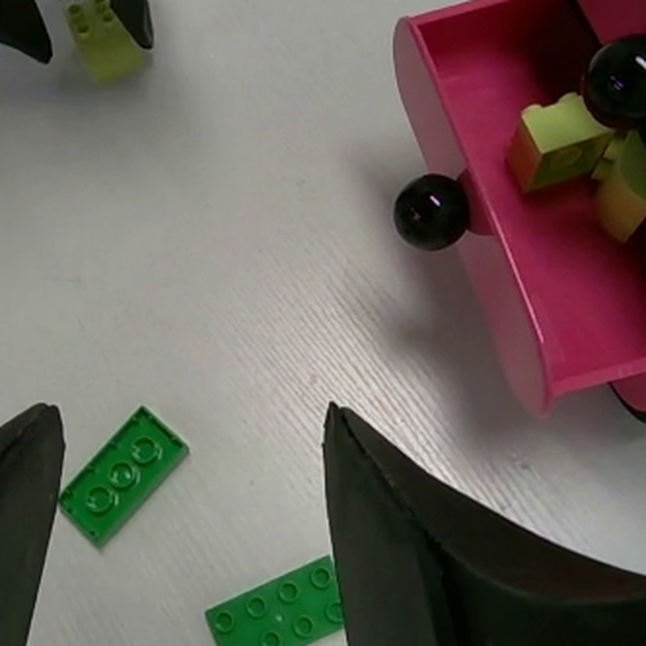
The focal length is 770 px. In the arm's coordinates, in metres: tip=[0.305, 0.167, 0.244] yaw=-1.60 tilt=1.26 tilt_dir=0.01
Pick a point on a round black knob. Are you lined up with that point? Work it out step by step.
Round black knob: pixel (429, 213)
Where the gripper would land if it went straight down: (266, 551)
Offset right in the image ≈ 0.072 m
Offset up in the image ≈ 0.116 m
Image right, in the arm's axes = (cos(yaw), sin(yaw)) = (cos(-1.60), sin(-1.60)) = (-0.029, -1.000)
Image up, in the arm's axes = (-sin(yaw), cos(yaw)) = (1.000, -0.029)
Move = offset right * image right + offset up * image up = 0.072 * (-0.029, -1.000) + 0.116 * (1.000, -0.029) = (0.114, -0.075) m
New position = tip + move = (0.305, 0.167) + (0.114, -0.075) = (0.419, 0.092) m
Length of the move = sqrt(0.114^2 + (-0.075)^2) = 0.136 m
Lined up (within 0.02 m)? 0.136 >= 0.02, so no
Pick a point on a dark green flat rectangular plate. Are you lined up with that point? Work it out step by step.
Dark green flat rectangular plate: pixel (123, 477)
Where the gripper would land if it went straight down: (266, 551)
Offset right in the image ≈ -0.069 m
Offset up in the image ≈ 0.035 m
Image right, in the arm's axes = (cos(yaw), sin(yaw)) = (cos(-1.60), sin(-1.60)) = (-0.029, -1.000)
Image up, in the arm's axes = (-sin(yaw), cos(yaw)) = (1.000, -0.029)
Move = offset right * image right + offset up * image up = -0.069 * (-0.029, -1.000) + 0.035 * (1.000, -0.029) = (0.037, 0.068) m
New position = tip + move = (0.305, 0.167) + (0.037, 0.068) = (0.342, 0.235) m
Length of the move = sqrt(0.037^2 + 0.068^2) = 0.077 m
Lined up (within 0.02 m)? 0.077 >= 0.02, so no
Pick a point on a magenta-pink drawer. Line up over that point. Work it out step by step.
Magenta-pink drawer: pixel (518, 300)
Where the gripper would land if it went straight down: (266, 551)
Offset right in the image ≈ 0.098 m
Offset up in the image ≈ 0.072 m
Image right, in the arm's axes = (cos(yaw), sin(yaw)) = (cos(-1.60), sin(-1.60)) = (-0.029, -1.000)
Image up, in the arm's axes = (-sin(yaw), cos(yaw)) = (1.000, -0.029)
Move = offset right * image right + offset up * image up = 0.098 * (-0.029, -1.000) + 0.072 * (1.000, -0.029) = (0.069, -0.100) m
New position = tip + move = (0.305, 0.167) + (0.069, -0.100) = (0.374, 0.067) m
Length of the move = sqrt(0.069^2 + (-0.100)^2) = 0.121 m
Lined up to begin with (within 0.02 m)? 0.121 >= 0.02, so no
